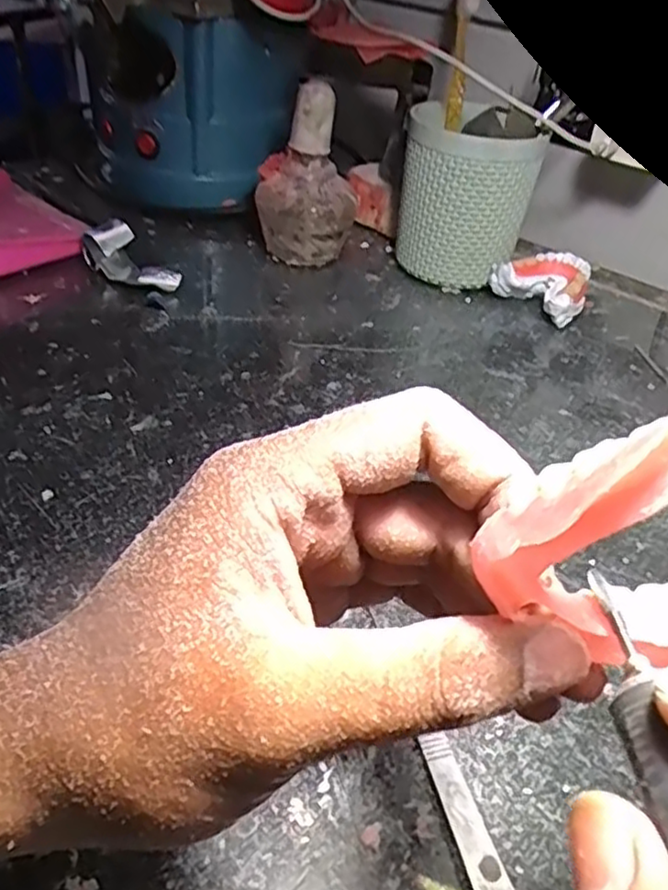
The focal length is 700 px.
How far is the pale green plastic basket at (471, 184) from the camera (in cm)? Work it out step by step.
Endpoints: (476, 135), (430, 284)
Real size ≈ 11.1 cm
Size in the image = √((476 − 430)² + (284 − 135)²) = 156 px
Depth = focal length × real size ÷ size in the image = 700 × 11.1 ÷ 156 = 49.8 cm
